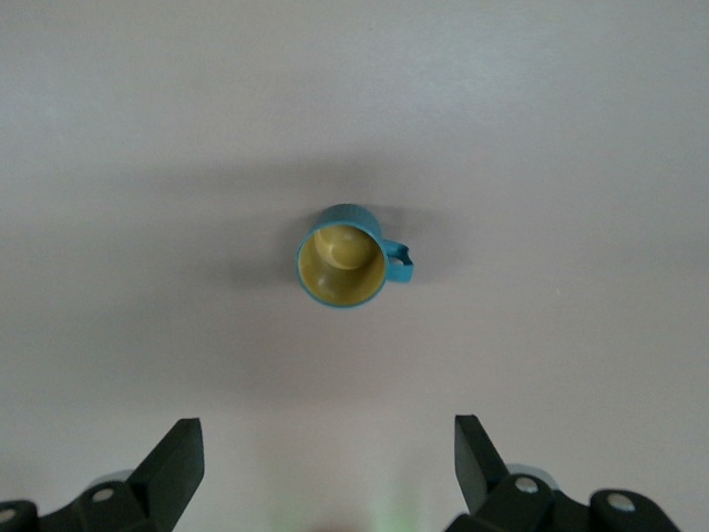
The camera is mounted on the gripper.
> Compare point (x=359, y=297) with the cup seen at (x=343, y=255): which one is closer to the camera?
Point (x=359, y=297).
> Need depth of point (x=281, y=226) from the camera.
About 47.6cm.
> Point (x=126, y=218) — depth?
About 48.0cm.
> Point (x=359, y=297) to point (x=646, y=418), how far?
About 41.8cm.
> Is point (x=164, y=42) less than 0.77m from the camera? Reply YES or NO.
YES.
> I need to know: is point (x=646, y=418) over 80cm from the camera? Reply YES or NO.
NO.
